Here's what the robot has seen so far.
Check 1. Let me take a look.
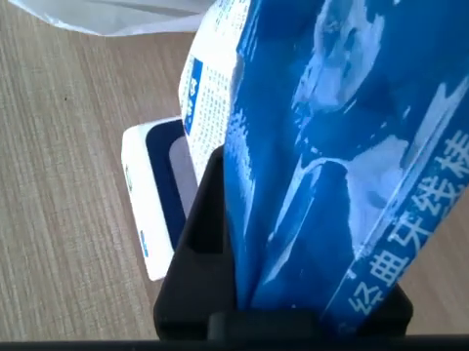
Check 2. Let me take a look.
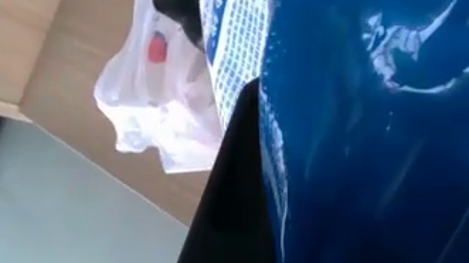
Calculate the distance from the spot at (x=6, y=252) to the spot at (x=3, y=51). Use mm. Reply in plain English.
The distance of the spot at (x=6, y=252) from the spot at (x=3, y=51) is about 1516 mm.
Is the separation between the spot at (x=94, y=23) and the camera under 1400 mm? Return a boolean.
True
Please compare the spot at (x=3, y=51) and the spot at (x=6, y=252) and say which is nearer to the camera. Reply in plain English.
Of the spot at (x=3, y=51) and the spot at (x=6, y=252), nearest the camera position is the spot at (x=3, y=51).
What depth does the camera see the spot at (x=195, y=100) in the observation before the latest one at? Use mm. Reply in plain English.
Looking through the camera, the spot at (x=195, y=100) in the observation before the latest one is about 119 mm away.
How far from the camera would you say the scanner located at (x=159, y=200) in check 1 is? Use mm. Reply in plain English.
The z-distance from the camera to the scanner located at (x=159, y=200) in check 1 is 172 mm.
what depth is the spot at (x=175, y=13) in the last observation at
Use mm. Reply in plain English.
The z-distance from the camera to the spot at (x=175, y=13) in the last observation is 370 mm.
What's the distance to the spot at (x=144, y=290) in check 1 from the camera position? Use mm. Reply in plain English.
Along the camera's viewing axis, the spot at (x=144, y=290) in check 1 is 208 mm out.
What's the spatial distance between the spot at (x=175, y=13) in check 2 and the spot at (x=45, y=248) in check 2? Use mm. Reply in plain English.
Between the spot at (x=175, y=13) in check 2 and the spot at (x=45, y=248) in check 2, the distance is 1658 mm.
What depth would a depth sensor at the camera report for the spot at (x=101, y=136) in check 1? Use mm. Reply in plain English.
Measured from the camera, the spot at (x=101, y=136) in check 1 is 232 mm away.
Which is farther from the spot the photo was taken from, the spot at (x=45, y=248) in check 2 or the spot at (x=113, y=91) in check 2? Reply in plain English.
Ranking the spot at (x=45, y=248) in check 2 and the spot at (x=113, y=91) in check 2 by depth, the farther comes out as the spot at (x=45, y=248) in check 2.
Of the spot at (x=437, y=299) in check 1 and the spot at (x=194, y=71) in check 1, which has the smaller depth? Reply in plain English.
Comparing how far the spot at (x=437, y=299) in check 1 and the spot at (x=194, y=71) in check 1 are from the camera, the nearer is the spot at (x=194, y=71) in check 1.
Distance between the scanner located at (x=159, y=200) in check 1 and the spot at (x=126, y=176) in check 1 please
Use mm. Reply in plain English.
The 3D distance between the scanner located at (x=159, y=200) in check 1 and the spot at (x=126, y=176) in check 1 comes to 59 mm.
